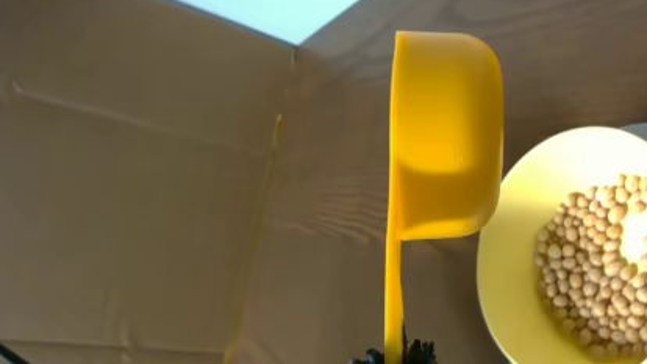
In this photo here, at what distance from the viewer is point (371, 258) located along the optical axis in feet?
1.816

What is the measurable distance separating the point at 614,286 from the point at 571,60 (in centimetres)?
19.0

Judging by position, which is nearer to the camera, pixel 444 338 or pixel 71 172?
pixel 444 338

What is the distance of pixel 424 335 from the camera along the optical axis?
435 millimetres

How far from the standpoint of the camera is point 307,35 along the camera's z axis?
0.951 meters

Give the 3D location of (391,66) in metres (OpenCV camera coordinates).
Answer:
(0.084, -0.139, 0.617)

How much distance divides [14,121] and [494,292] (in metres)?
0.820

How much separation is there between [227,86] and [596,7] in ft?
2.362

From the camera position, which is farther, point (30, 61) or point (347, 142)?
point (30, 61)

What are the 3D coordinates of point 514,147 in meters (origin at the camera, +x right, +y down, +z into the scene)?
(0.150, -0.027, 0.385)

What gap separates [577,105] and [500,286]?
6.05 inches

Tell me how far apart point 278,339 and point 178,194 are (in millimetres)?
327

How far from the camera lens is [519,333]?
0.246 meters

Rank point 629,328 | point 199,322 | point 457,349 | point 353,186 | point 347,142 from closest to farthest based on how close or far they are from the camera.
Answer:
point 629,328 < point 457,349 < point 353,186 < point 347,142 < point 199,322

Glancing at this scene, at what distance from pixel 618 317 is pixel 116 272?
81.8 centimetres

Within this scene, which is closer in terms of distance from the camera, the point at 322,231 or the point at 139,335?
the point at 322,231

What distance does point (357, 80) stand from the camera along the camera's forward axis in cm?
70.6

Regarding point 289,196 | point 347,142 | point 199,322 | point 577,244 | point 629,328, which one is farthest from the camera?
point 199,322

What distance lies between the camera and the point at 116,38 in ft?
2.947

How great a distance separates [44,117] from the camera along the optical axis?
0.855 m

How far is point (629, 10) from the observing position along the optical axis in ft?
1.036

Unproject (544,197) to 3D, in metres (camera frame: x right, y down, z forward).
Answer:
(0.121, 0.008, 0.264)

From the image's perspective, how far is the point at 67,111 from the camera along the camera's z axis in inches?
34.14
